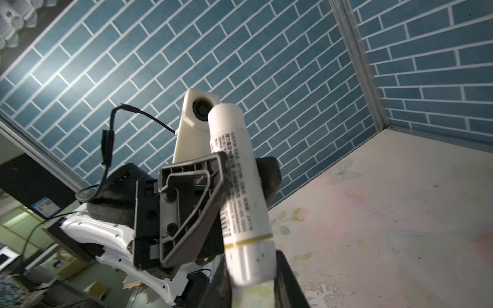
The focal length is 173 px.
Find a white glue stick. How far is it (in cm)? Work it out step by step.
Position in the image: (240, 170)
Edges: (227, 103), (255, 283)
Size in the image = √((255 − 227)² + (283 − 103)²) = 182 px
Real size ≈ 9.1 cm
Depth = focal length × real size ÷ size in the image = 173 × 9.1 ÷ 182 = 8.7 cm
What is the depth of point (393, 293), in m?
0.310
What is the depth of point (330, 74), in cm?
60.8
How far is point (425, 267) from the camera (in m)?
0.310
